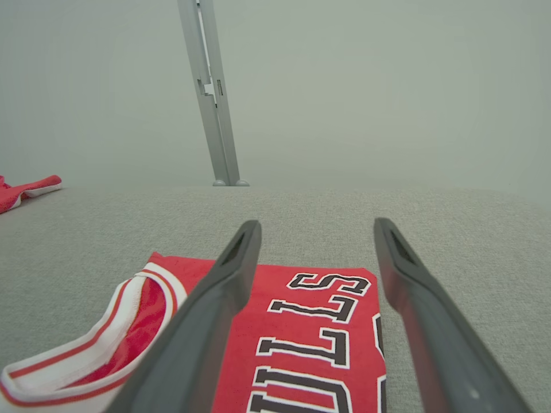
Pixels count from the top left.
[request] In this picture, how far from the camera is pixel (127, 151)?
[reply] About 846 millimetres.
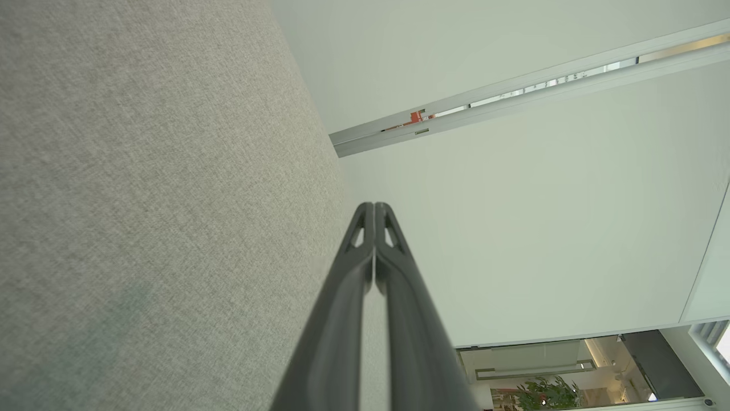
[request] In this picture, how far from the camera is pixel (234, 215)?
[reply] About 195 millimetres.
